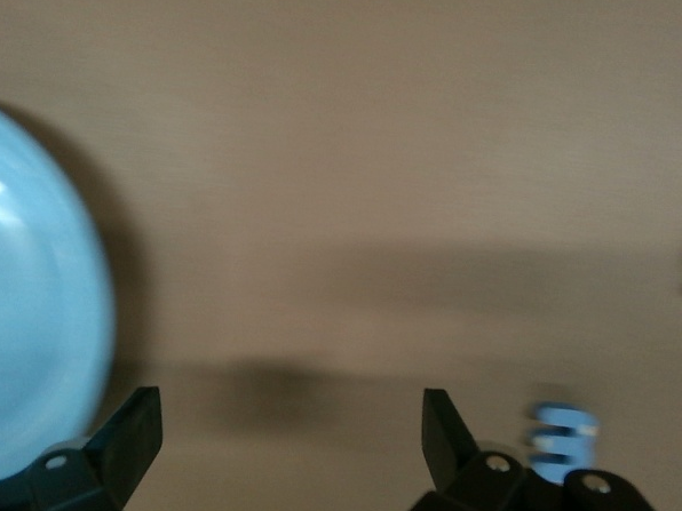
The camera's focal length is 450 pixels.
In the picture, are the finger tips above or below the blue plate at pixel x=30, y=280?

In the picture, the finger tips are below the blue plate at pixel x=30, y=280.

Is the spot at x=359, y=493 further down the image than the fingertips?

Yes.

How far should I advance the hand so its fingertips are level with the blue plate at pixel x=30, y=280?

Roughly 40 mm ahead of the tips.

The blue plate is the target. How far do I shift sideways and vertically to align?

Shift 121 mm to the left and 43 mm up.

